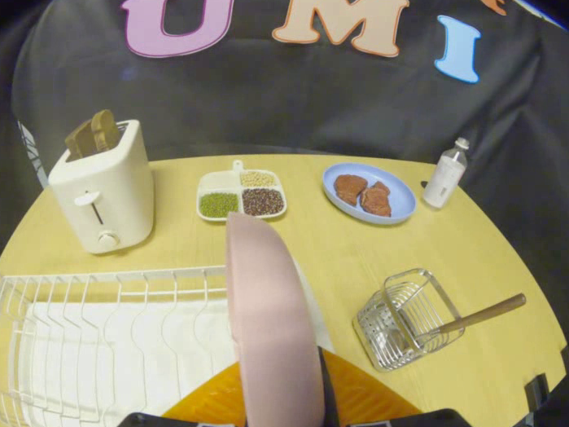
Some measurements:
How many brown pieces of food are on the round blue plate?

Two.

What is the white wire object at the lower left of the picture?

It is a dish rack.

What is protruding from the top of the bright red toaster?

The toaster is white; brown bread slices protrude.

Would you say the wooden spoon handle located at x=483, y=314 lies more than 10 centimetres from where the camera is?

yes

